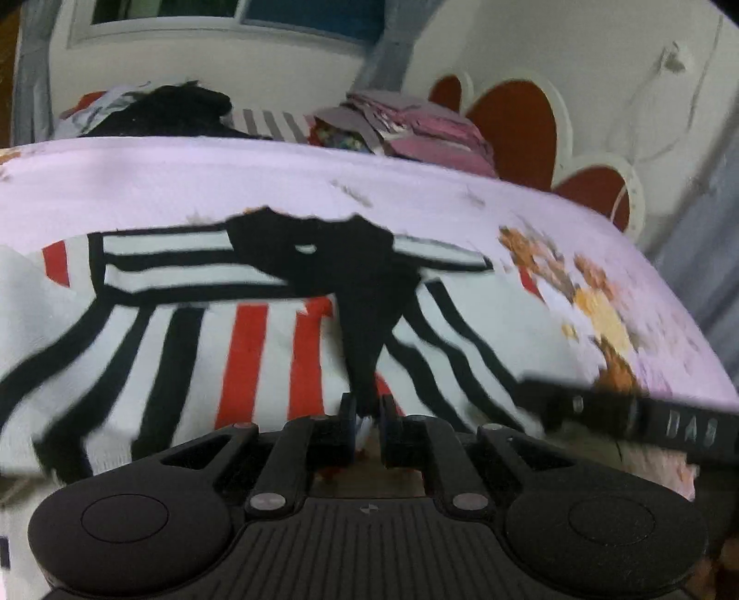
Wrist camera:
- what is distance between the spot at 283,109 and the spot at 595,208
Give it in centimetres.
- Roughly 148.1 centimetres.
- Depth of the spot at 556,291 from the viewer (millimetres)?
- 397 millimetres.
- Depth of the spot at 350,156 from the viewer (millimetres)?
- I'd say 464 millimetres.
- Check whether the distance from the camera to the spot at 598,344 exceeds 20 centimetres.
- yes
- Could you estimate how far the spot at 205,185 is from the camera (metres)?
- About 0.309 metres from the camera.
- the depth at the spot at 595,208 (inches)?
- It's about 37.0 inches away.
